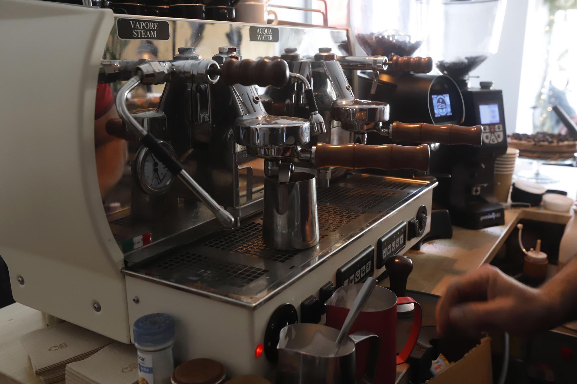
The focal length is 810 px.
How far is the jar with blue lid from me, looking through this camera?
100.0 cm
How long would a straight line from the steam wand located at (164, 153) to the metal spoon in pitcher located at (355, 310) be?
30.3 cm
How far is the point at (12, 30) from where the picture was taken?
105.6 cm
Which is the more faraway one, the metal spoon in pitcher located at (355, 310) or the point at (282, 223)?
the point at (282, 223)
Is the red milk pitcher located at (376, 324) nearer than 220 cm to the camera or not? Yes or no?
yes
